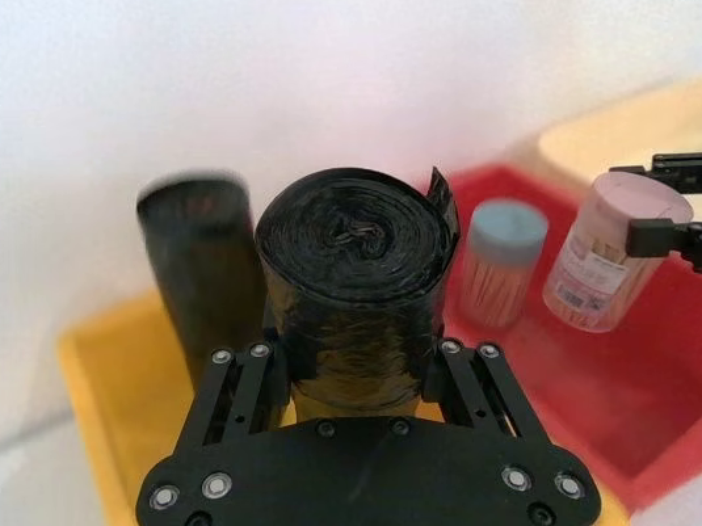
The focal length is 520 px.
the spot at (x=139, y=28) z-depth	9 in
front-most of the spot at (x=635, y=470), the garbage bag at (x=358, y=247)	The garbage bag at (x=358, y=247)
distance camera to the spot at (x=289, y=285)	5 in
